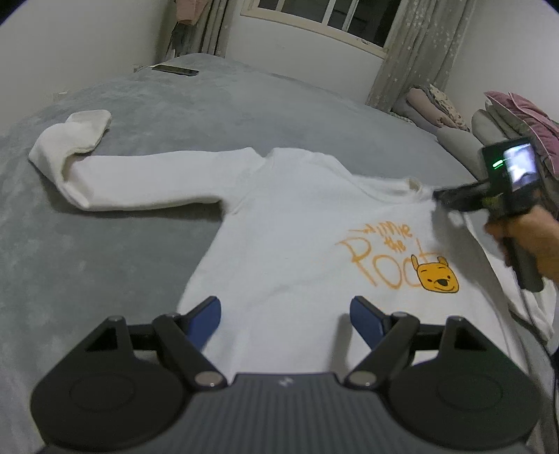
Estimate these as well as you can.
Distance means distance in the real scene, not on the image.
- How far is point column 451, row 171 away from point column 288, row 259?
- 82.5 centimeters
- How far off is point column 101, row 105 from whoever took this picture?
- 34.1 centimeters
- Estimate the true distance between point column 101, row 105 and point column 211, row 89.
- 31.0 centimeters
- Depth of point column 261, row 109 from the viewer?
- 53.0 centimeters
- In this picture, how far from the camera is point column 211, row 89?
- 57.2 centimeters
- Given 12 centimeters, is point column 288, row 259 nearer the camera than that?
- No
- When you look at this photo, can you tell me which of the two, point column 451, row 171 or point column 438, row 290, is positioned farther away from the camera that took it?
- Point column 451, row 171
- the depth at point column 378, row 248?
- 22.4 centimeters
